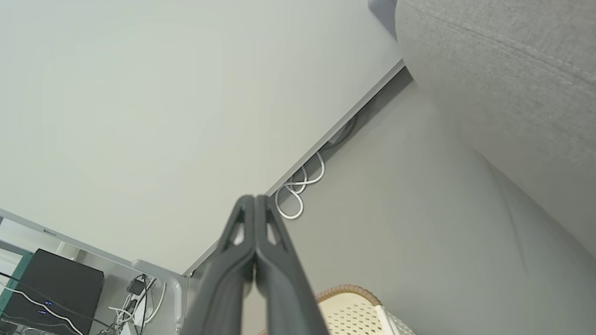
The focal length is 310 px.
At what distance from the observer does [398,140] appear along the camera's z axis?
2.416 ft

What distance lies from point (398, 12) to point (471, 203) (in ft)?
1.081

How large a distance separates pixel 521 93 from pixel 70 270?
245.4 centimetres

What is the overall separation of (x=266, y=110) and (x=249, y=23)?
0.188m

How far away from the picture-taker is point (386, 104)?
830 millimetres

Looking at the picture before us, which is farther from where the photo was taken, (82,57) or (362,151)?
(362,151)

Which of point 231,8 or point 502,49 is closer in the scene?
point 502,49

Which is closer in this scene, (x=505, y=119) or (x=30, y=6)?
(x=505, y=119)

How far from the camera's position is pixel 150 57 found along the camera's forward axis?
23.91 inches

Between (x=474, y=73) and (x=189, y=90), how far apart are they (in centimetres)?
54.7

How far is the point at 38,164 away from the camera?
656 mm

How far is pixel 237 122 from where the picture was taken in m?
0.732

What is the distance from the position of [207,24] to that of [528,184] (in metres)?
0.574

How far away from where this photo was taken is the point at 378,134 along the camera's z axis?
79.4cm

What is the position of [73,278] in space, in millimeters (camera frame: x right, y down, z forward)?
(-1497, 738, 1823)

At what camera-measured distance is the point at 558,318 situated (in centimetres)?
39.1

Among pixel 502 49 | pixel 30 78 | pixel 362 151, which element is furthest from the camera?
pixel 362 151

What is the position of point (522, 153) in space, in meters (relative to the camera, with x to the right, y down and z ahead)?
(0.187, -0.011, 0.281)

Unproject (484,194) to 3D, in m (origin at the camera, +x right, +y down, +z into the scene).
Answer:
(0.303, 0.046, 0.540)

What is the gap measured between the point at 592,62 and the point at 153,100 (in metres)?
0.673

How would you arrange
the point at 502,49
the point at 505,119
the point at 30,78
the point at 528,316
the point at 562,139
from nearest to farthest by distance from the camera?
the point at 562,139 < the point at 502,49 < the point at 505,119 < the point at 528,316 < the point at 30,78

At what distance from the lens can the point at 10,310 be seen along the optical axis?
1383mm

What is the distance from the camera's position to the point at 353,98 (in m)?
0.777
